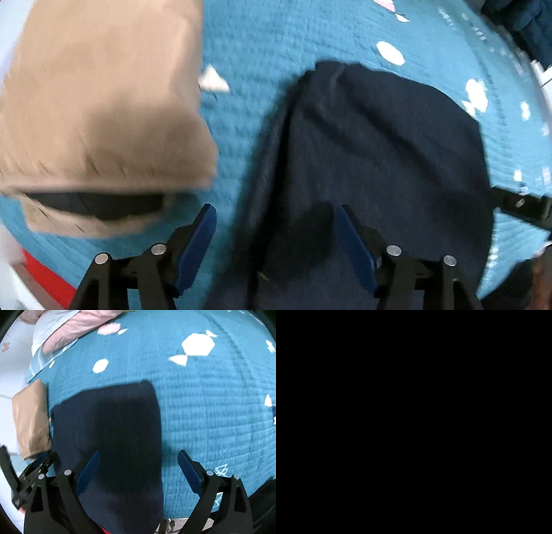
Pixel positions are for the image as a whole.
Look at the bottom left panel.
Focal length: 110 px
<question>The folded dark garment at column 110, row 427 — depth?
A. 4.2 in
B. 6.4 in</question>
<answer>B</answer>
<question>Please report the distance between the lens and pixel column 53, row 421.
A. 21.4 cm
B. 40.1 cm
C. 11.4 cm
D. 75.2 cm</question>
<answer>A</answer>
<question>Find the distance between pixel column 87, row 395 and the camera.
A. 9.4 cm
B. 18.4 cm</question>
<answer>B</answer>
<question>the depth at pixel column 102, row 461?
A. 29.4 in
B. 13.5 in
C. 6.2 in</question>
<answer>C</answer>
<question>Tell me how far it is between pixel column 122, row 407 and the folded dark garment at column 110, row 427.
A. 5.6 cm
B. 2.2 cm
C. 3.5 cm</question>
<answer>C</answer>
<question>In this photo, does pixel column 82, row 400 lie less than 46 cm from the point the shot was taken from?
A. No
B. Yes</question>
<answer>B</answer>
